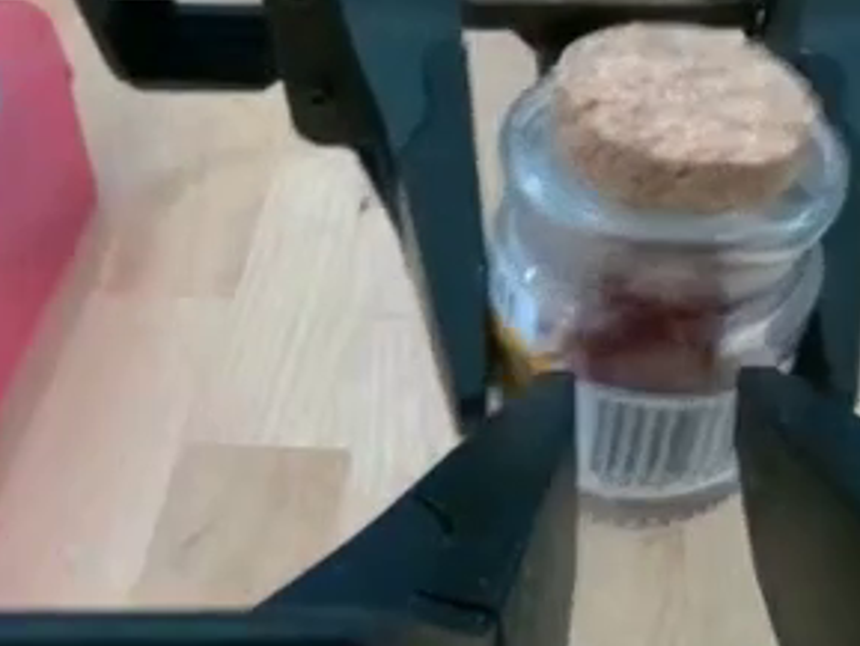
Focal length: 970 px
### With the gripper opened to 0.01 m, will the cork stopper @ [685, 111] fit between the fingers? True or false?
false

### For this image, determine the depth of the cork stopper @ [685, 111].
It's about 10.1 cm away.

